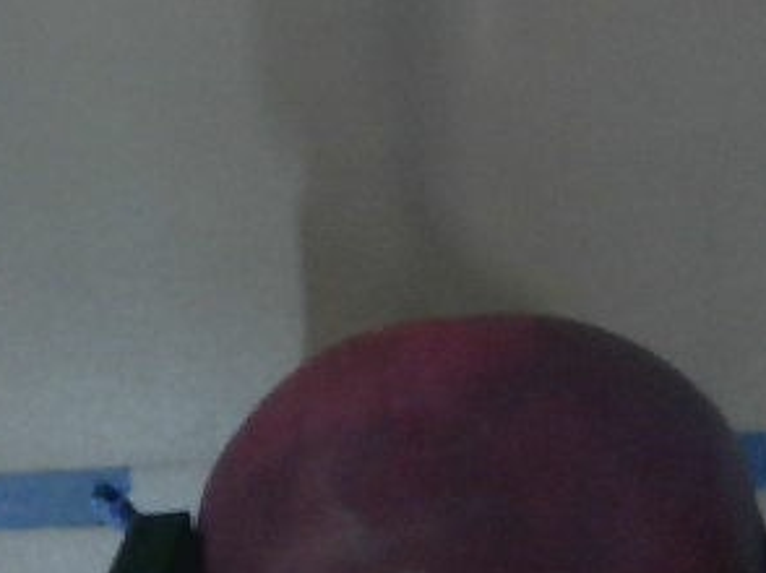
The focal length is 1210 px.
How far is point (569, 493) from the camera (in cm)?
13.5
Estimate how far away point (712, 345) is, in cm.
17.8
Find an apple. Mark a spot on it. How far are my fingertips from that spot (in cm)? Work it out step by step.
Where the fingertips would meet: pixel (477, 558), depth ≈ 16.0 cm
Apple: pixel (483, 532), depth ≈ 13.1 cm
Forward = object depth - fingertip depth = 13.1 - 16.0 = -2.9 cm
Right of the fingertips ≈ -0.1 cm
Down from the fingertips ≈ -1.3 cm
Distance = √(forward² + right² + down²) = √((-2.9)² + (-0.1)² + (-1.3)²) = 3.2 cm
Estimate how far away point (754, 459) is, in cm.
18.1
